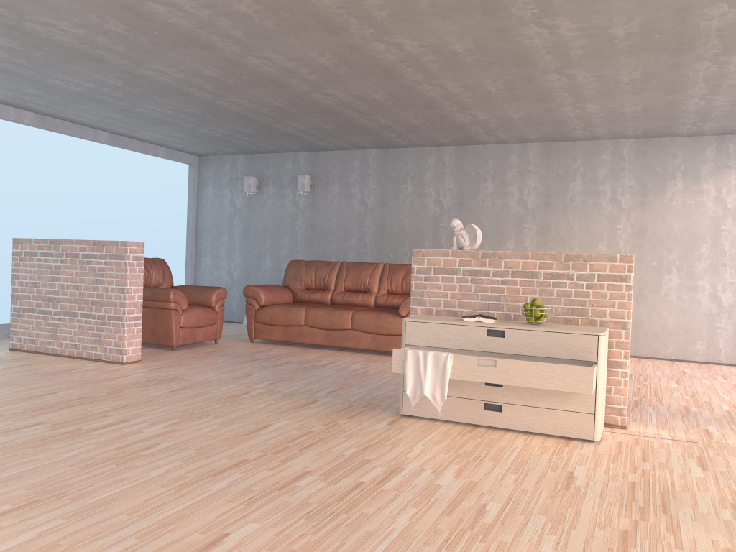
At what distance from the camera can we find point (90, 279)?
5.59 metres

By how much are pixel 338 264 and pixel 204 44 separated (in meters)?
3.54

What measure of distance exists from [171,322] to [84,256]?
109cm

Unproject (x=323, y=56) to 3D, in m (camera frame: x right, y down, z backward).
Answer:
(-0.33, -1.63, -4.74)

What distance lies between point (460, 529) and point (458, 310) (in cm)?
211

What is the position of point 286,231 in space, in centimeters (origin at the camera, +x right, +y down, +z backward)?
(-115, -63, -901)

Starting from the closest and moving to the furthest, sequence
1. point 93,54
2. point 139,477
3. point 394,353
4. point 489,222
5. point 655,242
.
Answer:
point 139,477, point 394,353, point 93,54, point 655,242, point 489,222

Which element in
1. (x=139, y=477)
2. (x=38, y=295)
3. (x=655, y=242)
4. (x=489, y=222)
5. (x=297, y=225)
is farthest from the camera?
(x=297, y=225)

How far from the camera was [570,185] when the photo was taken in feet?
24.5

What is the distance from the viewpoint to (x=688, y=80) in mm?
4994

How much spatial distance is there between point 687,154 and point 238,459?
20.2 feet

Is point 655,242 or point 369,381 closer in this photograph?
point 369,381

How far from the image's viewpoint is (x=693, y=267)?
6.96 metres

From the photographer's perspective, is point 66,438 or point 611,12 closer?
point 66,438

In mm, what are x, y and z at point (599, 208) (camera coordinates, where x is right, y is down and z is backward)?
(2673, -783, -7349)

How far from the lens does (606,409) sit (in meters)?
3.90

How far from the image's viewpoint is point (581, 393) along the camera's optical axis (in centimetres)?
352

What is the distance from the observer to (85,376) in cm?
487

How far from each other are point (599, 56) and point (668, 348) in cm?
387

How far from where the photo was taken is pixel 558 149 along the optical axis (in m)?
7.53

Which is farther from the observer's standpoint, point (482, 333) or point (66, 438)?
point (482, 333)

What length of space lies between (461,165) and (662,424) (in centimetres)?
466

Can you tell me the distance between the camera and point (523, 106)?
5.95 metres
